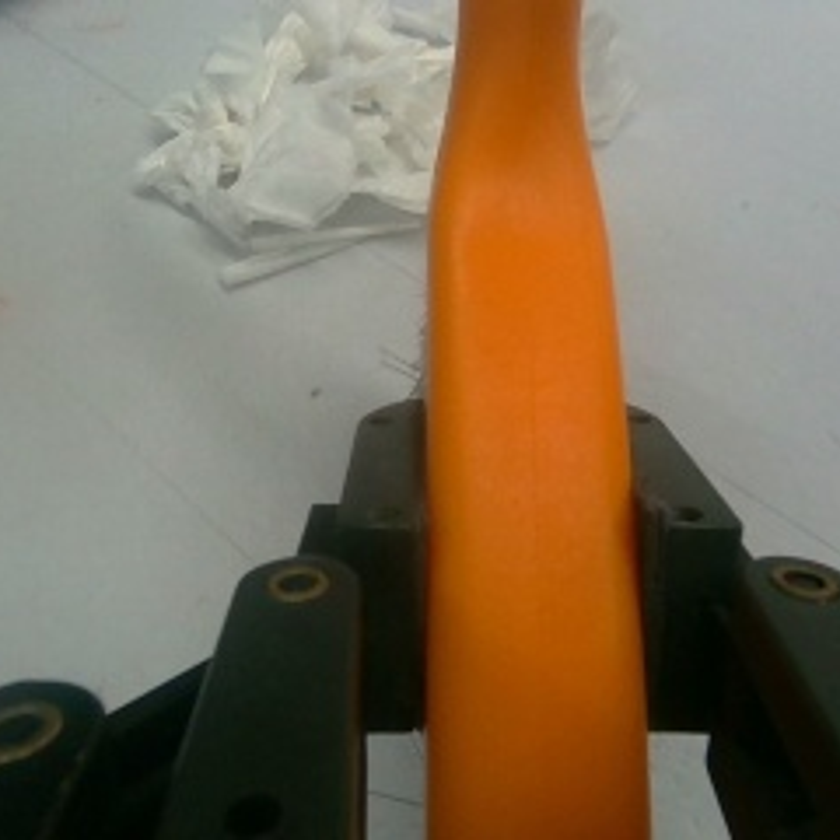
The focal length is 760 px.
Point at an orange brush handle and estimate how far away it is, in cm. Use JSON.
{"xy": [537, 726], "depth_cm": 7.3}
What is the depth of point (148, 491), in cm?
20.0
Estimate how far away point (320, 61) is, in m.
0.25
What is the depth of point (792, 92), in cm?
25.3
